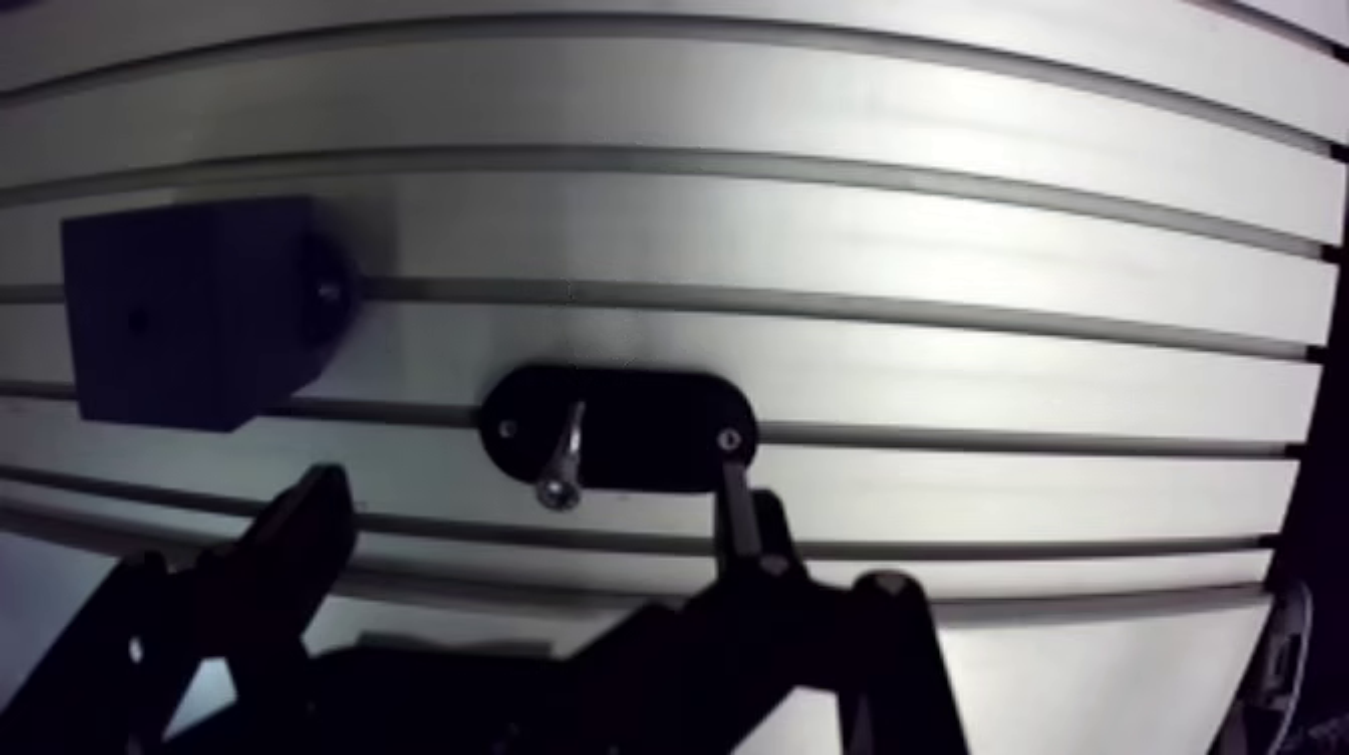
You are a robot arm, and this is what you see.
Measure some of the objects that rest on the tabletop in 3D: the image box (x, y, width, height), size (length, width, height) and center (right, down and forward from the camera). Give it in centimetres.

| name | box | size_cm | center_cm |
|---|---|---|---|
| dark blue box | [62, 197, 295, 235] | [9.4, 7.3, 7.1] | [-16.9, -2.9, 24.6] |

